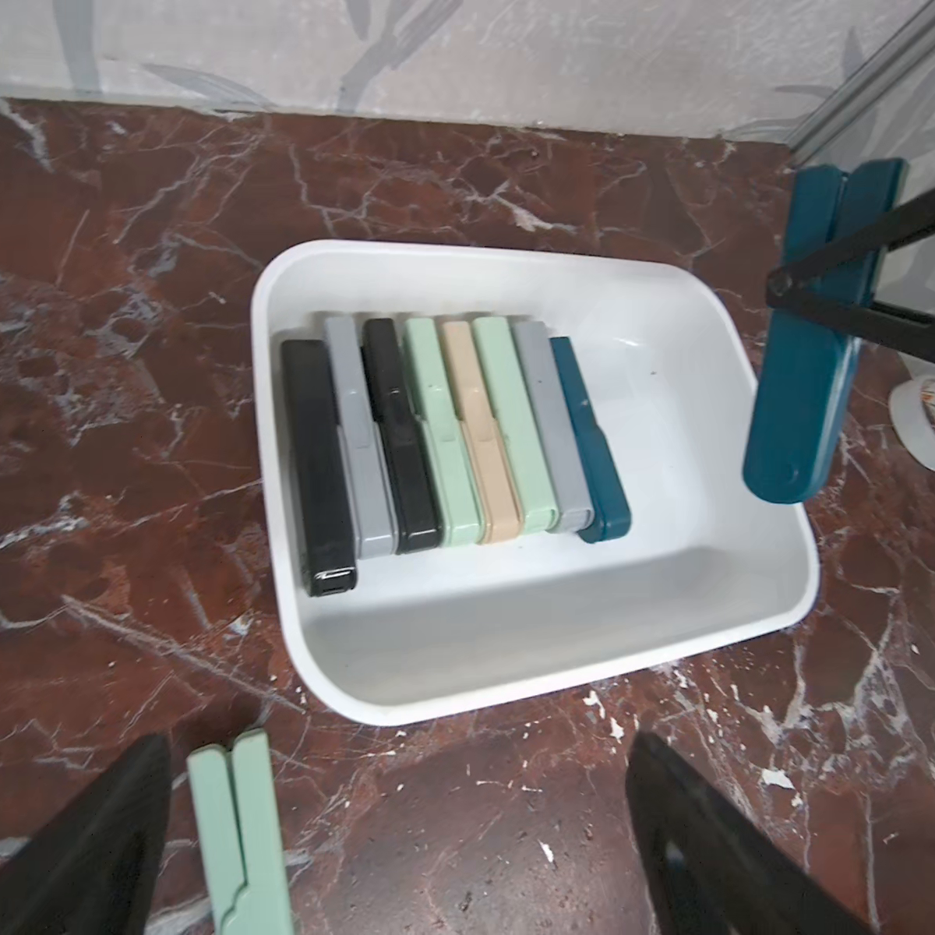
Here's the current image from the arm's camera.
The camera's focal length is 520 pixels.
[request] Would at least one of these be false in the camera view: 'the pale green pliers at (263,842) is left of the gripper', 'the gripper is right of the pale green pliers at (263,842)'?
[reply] no
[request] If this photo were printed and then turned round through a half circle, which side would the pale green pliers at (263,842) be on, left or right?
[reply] right
